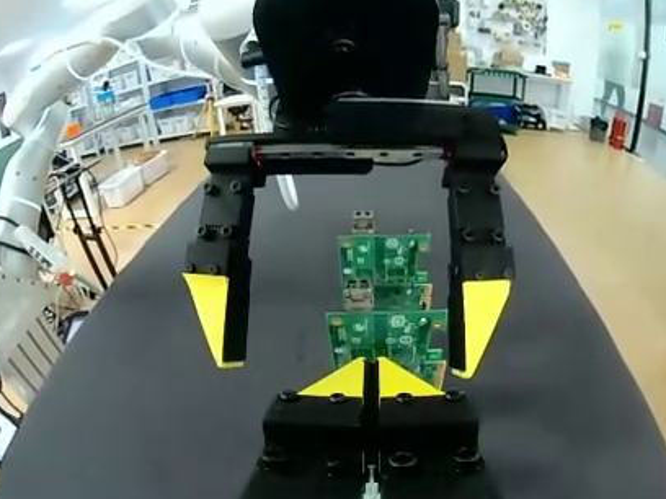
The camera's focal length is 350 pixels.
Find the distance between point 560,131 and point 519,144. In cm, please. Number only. 111.6
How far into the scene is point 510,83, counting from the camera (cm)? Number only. 347.0
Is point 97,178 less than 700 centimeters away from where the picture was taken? yes
